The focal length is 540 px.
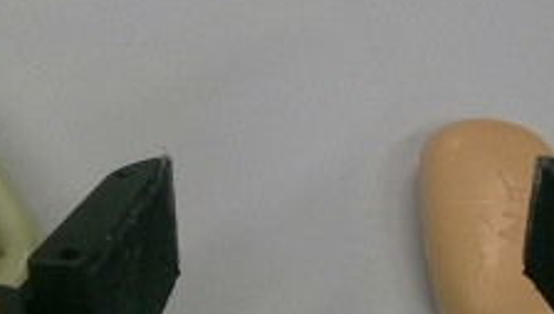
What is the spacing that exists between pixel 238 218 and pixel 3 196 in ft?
0.25

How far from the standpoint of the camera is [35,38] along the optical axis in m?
0.24

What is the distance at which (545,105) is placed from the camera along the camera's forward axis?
236 mm

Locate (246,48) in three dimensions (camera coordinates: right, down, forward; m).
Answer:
(-0.014, -0.050, 0.247)

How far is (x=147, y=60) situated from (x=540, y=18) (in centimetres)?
19.6

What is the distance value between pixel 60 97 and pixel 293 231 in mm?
112

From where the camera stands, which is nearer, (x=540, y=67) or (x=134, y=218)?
(x=134, y=218)

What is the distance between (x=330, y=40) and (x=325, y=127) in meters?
0.05

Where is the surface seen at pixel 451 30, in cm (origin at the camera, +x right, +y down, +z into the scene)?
(8.6, -6.2, 26.1)

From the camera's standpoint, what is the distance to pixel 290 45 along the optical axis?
0.25 meters

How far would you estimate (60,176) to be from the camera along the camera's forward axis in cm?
20.4

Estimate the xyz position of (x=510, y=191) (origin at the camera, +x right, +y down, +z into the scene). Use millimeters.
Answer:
(80, 12, 179)

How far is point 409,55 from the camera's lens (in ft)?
0.82

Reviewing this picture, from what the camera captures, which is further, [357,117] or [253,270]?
[357,117]

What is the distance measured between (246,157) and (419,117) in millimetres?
77

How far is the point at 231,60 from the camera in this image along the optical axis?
0.793 ft

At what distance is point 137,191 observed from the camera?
0.281 feet

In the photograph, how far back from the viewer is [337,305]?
7.12 inches

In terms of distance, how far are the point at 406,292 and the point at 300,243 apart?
4.1cm

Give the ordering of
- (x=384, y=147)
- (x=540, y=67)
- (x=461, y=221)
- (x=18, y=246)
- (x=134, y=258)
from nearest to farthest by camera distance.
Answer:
(x=134, y=258), (x=18, y=246), (x=461, y=221), (x=384, y=147), (x=540, y=67)

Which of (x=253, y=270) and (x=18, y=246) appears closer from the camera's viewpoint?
(x=18, y=246)

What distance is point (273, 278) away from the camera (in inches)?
7.28

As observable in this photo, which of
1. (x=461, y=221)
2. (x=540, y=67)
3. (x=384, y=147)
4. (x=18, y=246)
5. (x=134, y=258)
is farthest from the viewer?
(x=540, y=67)
